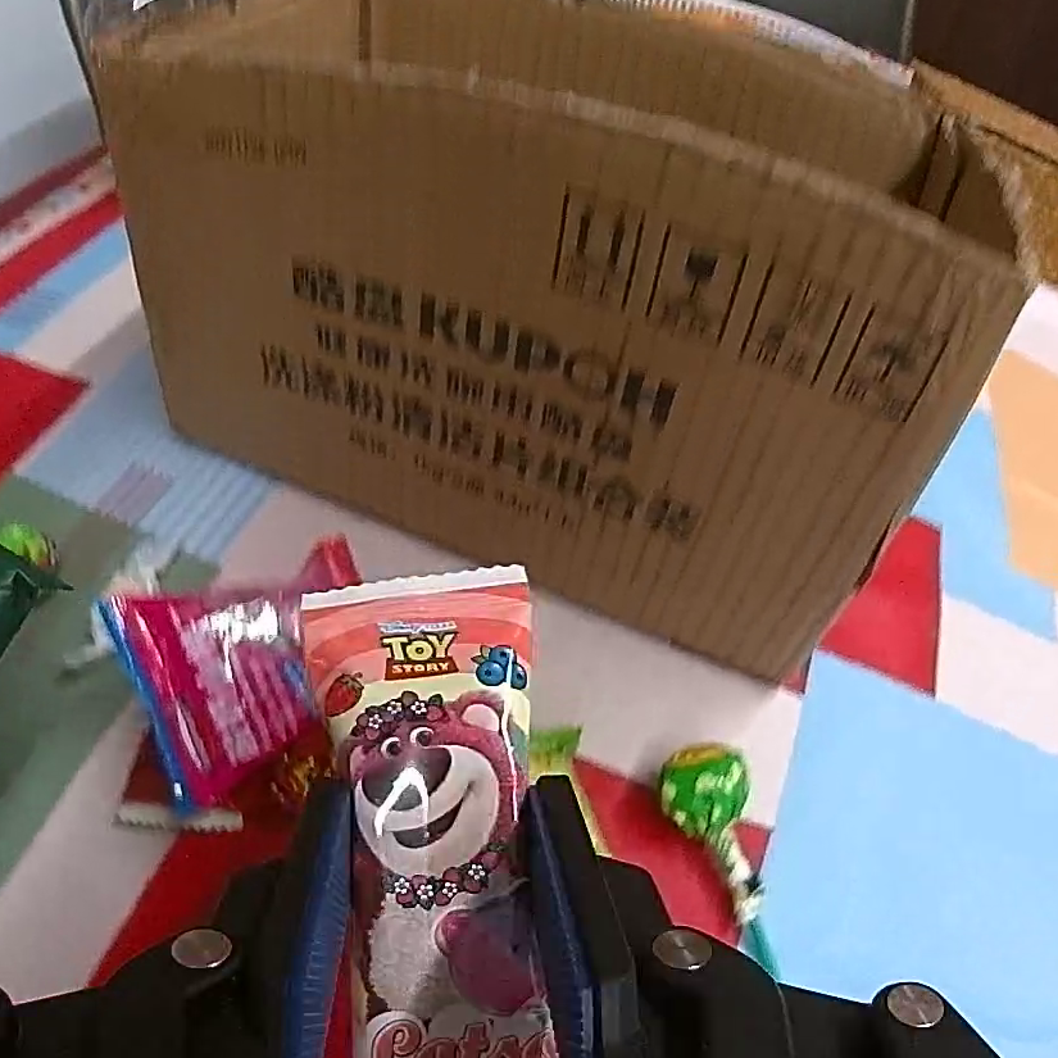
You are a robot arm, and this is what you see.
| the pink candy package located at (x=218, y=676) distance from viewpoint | 189 mm |
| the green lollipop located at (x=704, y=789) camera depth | 188 mm |
